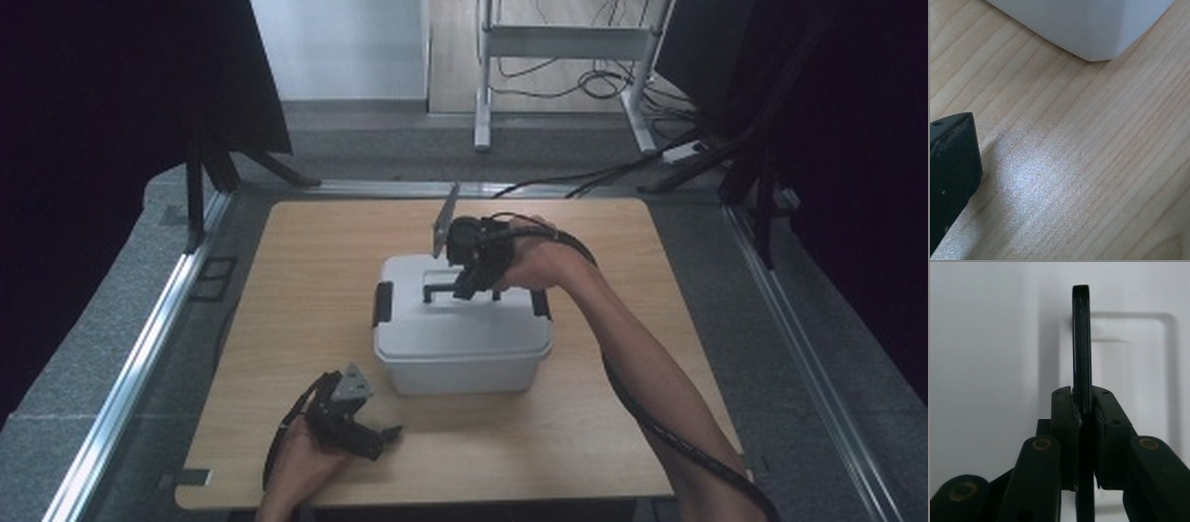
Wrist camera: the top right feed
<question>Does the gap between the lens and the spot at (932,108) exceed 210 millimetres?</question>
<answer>No.</answer>
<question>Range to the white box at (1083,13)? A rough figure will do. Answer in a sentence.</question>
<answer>I'd say 79 millimetres.</answer>
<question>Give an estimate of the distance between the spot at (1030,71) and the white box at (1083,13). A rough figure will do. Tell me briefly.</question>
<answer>Looks like 44 millimetres.</answer>
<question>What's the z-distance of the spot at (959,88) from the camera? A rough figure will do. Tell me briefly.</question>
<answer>117 millimetres.</answer>
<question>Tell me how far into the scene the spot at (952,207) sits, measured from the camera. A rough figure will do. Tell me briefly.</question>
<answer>Roughly 77 millimetres from the viewpoint.</answer>
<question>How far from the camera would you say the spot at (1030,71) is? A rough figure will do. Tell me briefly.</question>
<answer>Approximately 117 millimetres.</answer>
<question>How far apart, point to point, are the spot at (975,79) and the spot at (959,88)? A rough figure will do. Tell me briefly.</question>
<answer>~7 millimetres</answer>
